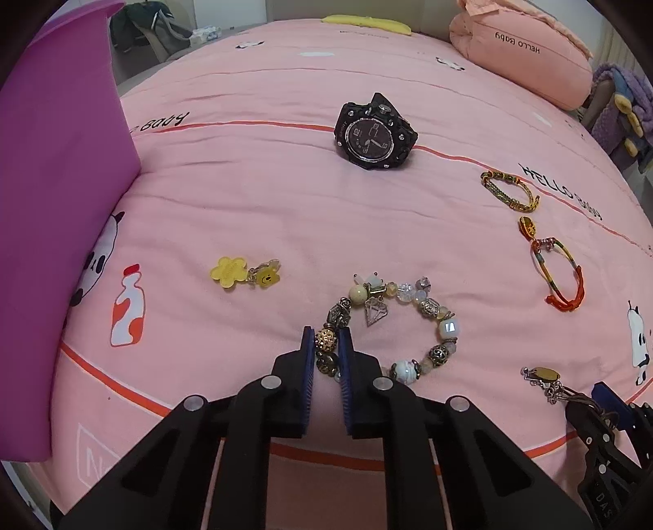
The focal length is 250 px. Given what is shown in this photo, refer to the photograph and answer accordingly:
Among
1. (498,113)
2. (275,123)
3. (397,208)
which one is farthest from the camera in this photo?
(498,113)

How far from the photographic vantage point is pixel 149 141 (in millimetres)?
206

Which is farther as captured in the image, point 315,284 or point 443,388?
point 315,284

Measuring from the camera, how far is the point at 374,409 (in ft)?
0.229

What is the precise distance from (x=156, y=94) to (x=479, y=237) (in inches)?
22.19

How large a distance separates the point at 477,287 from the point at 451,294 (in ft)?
0.067

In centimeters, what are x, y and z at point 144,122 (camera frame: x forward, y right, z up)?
(23.5, -25.9, 21.3)

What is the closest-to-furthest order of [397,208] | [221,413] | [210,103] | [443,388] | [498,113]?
1. [221,413]
2. [443,388]
3. [397,208]
4. [210,103]
5. [498,113]

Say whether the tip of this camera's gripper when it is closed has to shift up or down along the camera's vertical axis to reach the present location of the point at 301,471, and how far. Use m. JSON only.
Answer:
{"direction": "down", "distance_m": 0.052}

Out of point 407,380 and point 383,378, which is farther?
point 407,380

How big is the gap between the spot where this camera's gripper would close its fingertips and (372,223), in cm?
7.4

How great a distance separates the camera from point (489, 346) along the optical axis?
0.110 m

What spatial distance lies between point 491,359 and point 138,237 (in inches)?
9.25

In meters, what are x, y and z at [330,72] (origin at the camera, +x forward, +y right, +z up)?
(0.311, 0.006, 0.326)

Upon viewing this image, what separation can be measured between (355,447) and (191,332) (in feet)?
0.316

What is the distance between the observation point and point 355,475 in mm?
83

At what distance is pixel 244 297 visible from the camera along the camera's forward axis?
0.123 meters

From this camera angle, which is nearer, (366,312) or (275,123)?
(366,312)

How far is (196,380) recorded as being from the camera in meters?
0.100

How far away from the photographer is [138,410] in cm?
8.7

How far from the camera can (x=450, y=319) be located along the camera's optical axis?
11.8cm

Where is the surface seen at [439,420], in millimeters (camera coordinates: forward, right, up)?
(64, 36, -48)

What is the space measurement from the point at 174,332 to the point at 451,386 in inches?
5.60

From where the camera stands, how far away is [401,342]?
0.114m

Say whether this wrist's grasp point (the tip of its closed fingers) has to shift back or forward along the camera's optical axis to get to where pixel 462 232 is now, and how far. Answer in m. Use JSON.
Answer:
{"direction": "forward", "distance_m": 0.019}

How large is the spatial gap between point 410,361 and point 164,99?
1.610 ft

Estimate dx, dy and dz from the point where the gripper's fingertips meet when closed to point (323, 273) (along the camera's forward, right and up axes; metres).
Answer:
(0.001, -0.002, 0.034)
